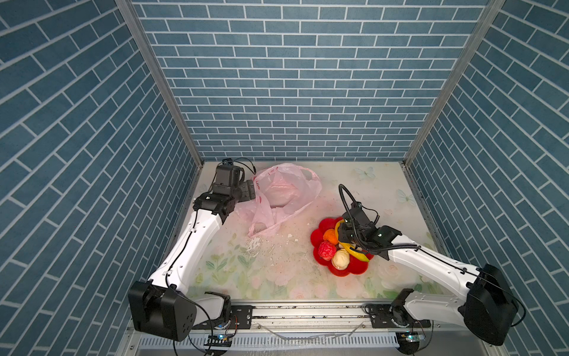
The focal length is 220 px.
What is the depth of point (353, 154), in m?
1.231
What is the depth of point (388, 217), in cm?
102.5
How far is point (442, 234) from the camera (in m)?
0.998
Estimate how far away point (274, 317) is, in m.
0.766
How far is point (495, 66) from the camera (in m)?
0.729
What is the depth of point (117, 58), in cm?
68.4
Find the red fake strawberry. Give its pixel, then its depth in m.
(326, 249), 0.833 m
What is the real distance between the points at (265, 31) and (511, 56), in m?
0.796
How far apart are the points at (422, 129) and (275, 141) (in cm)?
75.4
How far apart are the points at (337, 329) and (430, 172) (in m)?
0.826
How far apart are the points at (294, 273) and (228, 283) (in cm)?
25.0
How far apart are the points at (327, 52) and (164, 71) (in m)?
0.657
